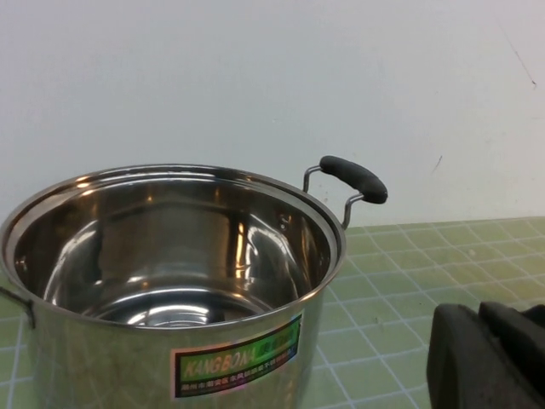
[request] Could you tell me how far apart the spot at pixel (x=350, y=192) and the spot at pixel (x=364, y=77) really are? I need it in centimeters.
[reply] 14.9 centimetres.
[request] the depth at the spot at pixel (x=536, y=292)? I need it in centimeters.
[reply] 58.4 centimetres.
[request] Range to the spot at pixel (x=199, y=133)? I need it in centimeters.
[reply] 56.3 centimetres.
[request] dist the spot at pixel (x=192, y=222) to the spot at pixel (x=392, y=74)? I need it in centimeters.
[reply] 29.3 centimetres.
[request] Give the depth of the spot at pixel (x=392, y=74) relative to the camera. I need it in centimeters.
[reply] 59.0 centimetres.
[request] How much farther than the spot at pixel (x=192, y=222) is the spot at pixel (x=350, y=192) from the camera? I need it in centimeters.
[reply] 18.7 centimetres.
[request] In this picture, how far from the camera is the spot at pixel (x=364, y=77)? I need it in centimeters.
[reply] 58.3 centimetres.
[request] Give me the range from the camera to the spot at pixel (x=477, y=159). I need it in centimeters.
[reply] 68.1 centimetres.
